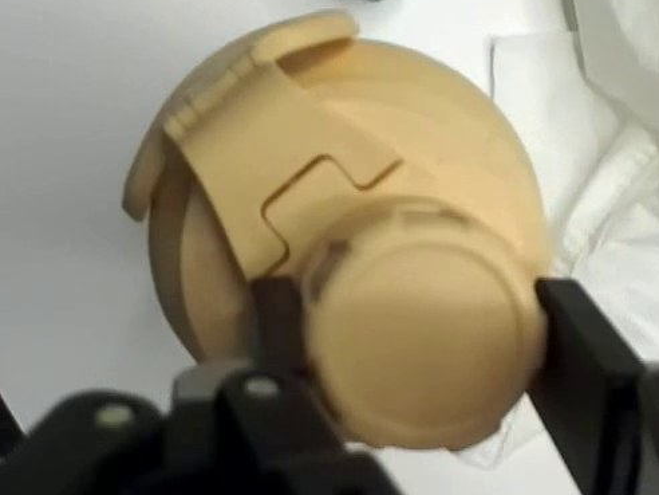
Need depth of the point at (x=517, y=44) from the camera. 17.1 inches
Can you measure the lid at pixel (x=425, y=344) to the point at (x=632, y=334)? 12.4 inches
